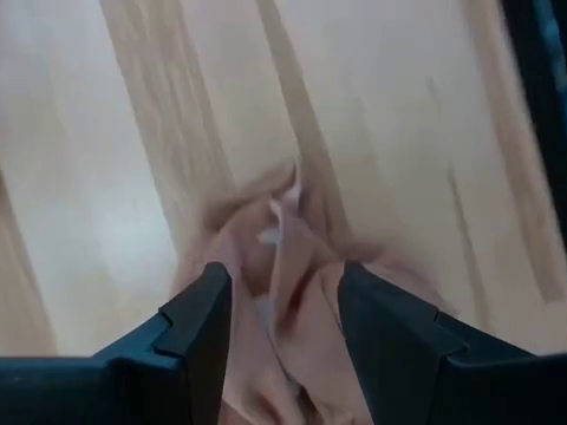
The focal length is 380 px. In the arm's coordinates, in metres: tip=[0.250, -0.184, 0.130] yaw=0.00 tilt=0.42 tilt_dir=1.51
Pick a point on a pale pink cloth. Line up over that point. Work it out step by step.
Pale pink cloth: pixel (269, 235)
Where the gripper would land: (265, 266)
Error right in the image ≈ 0.002 m
Error up in the image ≈ 0.015 m
Image right, in the arm's axes = (cos(yaw), sin(yaw)) = (cos(0.00), sin(0.00)) = (1.000, 0.000)
Image up, in the arm's axes = (-sin(yaw), cos(yaw)) = (0.000, 1.000)
Move = error right · image right + error up · image up = 0.002 · (1.000, 0.000) + 0.015 · (0.000, 1.000) = (0.002, 0.015) m
New position = tip + move = (0.250, -0.184) + (0.002, 0.015) = (0.252, -0.169) m
Distance to move = √(0.002² + 0.015²) = 0.015 m
Lined up before moving (within 0.02 m)? 0.015 < 0.02, so yes
